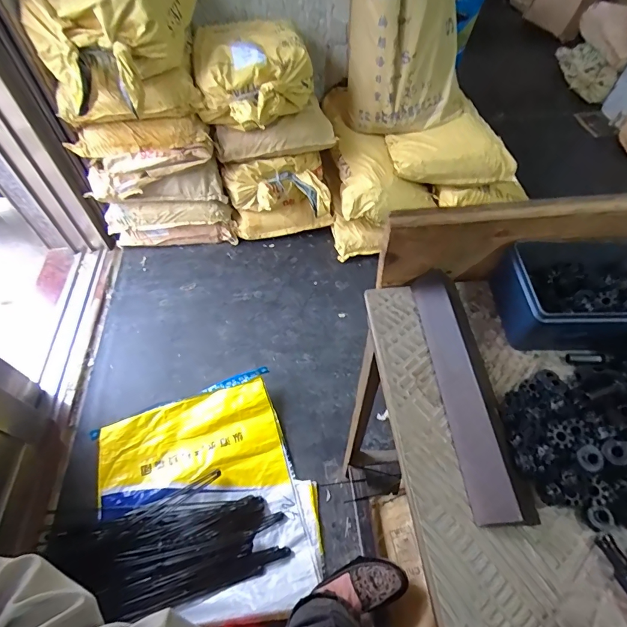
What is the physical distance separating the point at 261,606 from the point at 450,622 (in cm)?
78.3

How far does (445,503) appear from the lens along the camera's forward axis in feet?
1.006

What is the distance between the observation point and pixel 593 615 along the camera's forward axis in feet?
0.873

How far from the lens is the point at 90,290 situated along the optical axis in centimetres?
172.0

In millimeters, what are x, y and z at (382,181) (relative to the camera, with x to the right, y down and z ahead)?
(259, -491, 1426)

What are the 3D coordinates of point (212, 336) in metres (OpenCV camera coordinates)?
(-0.364, 0.082, 1.386)

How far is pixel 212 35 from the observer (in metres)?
1.213

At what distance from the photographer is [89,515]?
3.397ft

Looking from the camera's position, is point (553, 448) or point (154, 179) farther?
point (154, 179)

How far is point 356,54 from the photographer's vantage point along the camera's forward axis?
1345 mm

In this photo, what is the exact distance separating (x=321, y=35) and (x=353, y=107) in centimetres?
34.6

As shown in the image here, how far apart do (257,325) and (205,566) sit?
0.763 metres

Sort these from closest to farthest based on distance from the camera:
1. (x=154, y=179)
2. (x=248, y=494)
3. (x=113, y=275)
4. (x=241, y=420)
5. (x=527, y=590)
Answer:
(x=527, y=590)
(x=248, y=494)
(x=241, y=420)
(x=154, y=179)
(x=113, y=275)

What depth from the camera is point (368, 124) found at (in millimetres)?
1478

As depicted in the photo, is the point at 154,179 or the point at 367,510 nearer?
the point at 367,510

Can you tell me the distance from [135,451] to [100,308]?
28.14 inches

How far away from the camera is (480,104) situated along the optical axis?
2.308 m

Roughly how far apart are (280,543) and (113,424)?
2.047ft

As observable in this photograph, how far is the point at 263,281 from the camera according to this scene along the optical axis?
1.529 metres

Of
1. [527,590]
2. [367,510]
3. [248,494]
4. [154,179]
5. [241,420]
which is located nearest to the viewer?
[527,590]

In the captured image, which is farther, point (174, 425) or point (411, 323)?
point (174, 425)

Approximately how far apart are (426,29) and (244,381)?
50.01 inches

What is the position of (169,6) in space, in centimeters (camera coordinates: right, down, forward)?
(-38.4, -81.6, 101.8)
